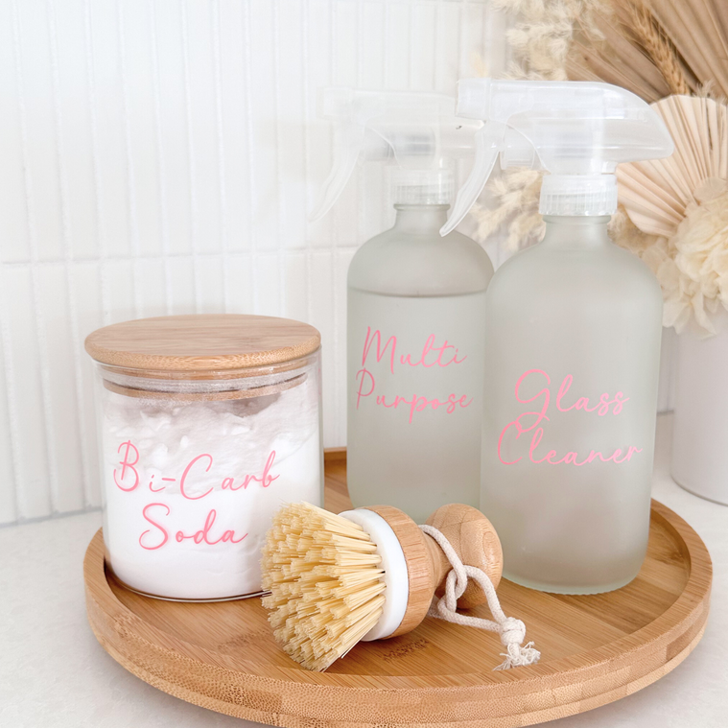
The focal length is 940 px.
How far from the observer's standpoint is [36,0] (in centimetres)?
60

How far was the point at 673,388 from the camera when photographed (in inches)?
36.1

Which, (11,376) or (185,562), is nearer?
(185,562)

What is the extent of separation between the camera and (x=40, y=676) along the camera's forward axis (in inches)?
18.0

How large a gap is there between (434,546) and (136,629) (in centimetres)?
15

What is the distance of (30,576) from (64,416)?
0.13 m

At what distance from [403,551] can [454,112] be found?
0.90 ft

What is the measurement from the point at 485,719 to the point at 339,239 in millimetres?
426

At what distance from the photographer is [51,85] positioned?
0.61m

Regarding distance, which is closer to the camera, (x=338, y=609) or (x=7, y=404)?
(x=338, y=609)

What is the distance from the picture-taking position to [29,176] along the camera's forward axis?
0.62 metres

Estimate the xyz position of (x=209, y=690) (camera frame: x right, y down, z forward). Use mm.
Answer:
(-67, 142, 403)

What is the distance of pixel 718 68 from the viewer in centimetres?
70

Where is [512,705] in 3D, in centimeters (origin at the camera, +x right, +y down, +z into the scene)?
(6, 14, 39)

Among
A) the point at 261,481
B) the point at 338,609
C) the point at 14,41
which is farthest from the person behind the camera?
the point at 14,41

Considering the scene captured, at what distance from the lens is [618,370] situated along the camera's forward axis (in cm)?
48

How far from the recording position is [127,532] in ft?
1.60

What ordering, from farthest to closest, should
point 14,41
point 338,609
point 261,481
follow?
point 14,41
point 261,481
point 338,609

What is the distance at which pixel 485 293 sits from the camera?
0.56 metres

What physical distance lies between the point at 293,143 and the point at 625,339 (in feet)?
1.04

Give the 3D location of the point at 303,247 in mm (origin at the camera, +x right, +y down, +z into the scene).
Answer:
(-45, -86, 714)

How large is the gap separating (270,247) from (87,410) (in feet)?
0.57

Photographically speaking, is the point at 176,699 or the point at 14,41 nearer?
the point at 176,699
